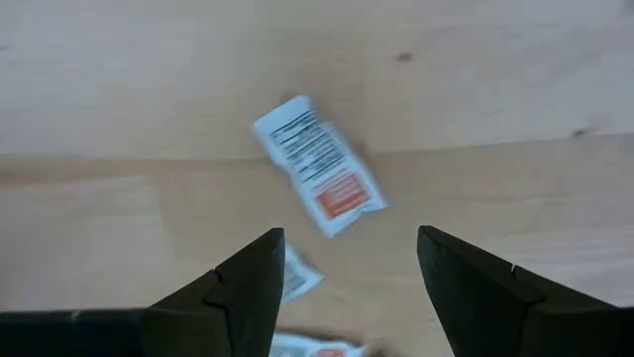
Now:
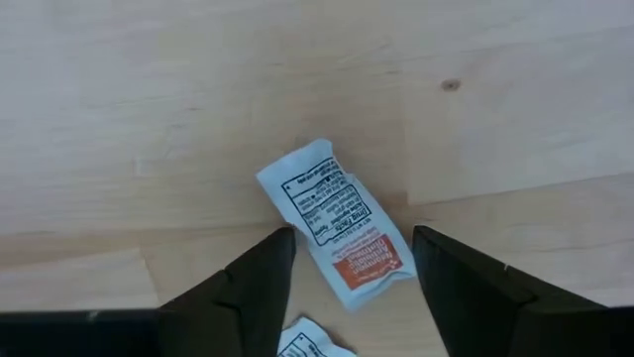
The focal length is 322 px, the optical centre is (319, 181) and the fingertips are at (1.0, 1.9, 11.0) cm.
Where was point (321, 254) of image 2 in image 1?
[302, 189]
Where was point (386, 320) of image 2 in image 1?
[354, 247]
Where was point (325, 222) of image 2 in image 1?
[306, 163]
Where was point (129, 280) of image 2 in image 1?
[135, 202]
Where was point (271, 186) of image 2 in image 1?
[263, 134]
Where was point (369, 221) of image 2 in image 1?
[341, 163]
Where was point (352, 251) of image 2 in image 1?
[328, 187]
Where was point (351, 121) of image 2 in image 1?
[326, 82]
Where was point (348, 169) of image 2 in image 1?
[324, 118]
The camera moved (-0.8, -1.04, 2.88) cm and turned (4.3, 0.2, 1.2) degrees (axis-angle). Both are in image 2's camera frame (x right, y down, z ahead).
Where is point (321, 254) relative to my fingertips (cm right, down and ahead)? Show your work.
In image 1: (302, 189)
Lens distortion: small
Without the rotation = (302, 189) rotated by (-4.3, -0.2, -1.2) degrees = (301, 214)
Parallax in y = 214 - 254 = -40 px
Pixels from centre = 214 - 181 = 33 px
Depth = (focal length * move down - pixels from centre * move ahead) / parallax = (322 * (-1.04) - 33 * 2.88) / (-40) = (-334.88 - 95.04) / (-40) = -429.92 / (-40) = 10.7 cm
Right of the camera = (x - centre x) * depth / focal length = (321 - 319) * 10.7 / 322 = 0.1 cm
Down from the camera = (y - centre y) * depth / focal length = (254 - 181) * 10.7 / 322 = 2.4 cm
Offset = (right, down, depth) - fingertips = (0.1, 2.4, 10.7) - (1.0, 1.9, 11.0) = (-0.9, 0.5, -0.3) cm
Between the fingers? yes
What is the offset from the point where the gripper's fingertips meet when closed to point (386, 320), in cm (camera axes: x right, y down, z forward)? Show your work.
In image 1: (354, 247)
Lens distortion: small
Without the rotation = (354, 247) rotated by (-4.3, -0.2, -1.2) degrees = (355, 272)
Parallax in y = 272 - 320 = -48 px
Pixels from centre = 272 - 181 = 91 px
Depth = (focal length * move down - pixels from centre * move ahead) / parallax = (322 * (-1.04) - 91 * 2.88) / (-48) = (-334.88 - 262.08) / (-48) = -596.96 / (-48) = 12.4 cm
Right of the camera = (x - centre x) * depth / focal length = (386 - 319) * 12.4 / 322 = 2.6 cm
Down from the camera = (y - centre y) * depth / focal length = (320 - 181) * 12.4 / 322 = 5.4 cm
Offset = (right, down, depth) - fingertips = (2.6, 5.4, 12.4) - (1.0, 1.9, 11.0) = (1.6, 3.5, 1.4) cm
Between the fingers? no
